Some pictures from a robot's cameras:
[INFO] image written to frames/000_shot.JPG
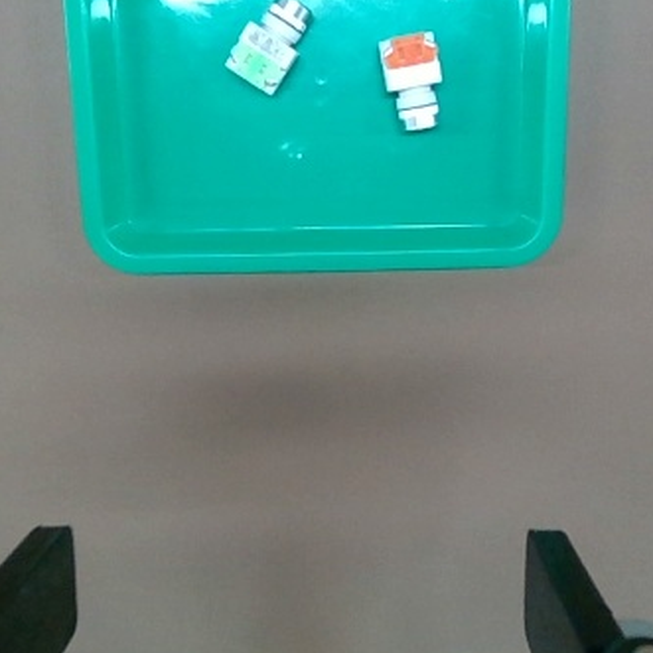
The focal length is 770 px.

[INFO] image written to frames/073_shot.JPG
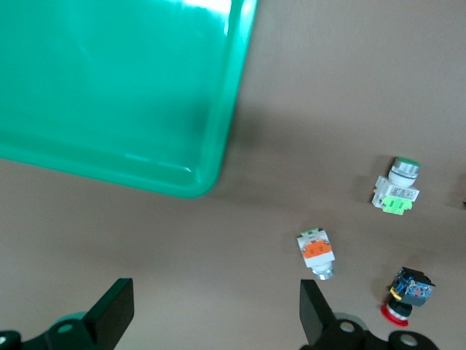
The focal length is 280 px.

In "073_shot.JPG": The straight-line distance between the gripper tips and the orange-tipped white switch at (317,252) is 221 mm.
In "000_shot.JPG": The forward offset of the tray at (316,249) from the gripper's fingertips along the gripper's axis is 377 mm.
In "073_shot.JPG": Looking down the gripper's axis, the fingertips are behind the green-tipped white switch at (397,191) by 159 mm.
